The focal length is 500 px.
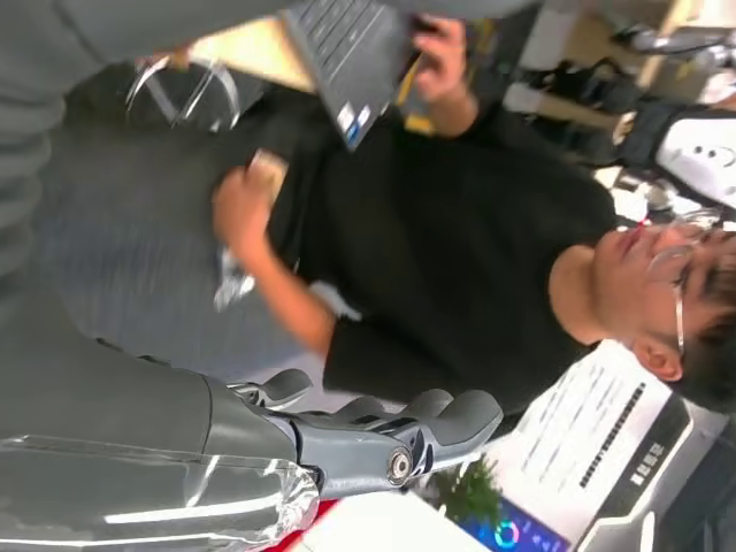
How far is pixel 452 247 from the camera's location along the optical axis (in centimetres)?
66.6

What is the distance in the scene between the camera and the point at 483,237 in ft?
2.153

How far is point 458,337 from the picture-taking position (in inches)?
26.05

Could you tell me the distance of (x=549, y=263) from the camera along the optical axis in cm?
64.4

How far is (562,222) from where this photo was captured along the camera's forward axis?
65.2cm

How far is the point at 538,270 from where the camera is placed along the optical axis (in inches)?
25.36

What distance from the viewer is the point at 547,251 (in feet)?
2.115

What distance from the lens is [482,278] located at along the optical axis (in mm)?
653
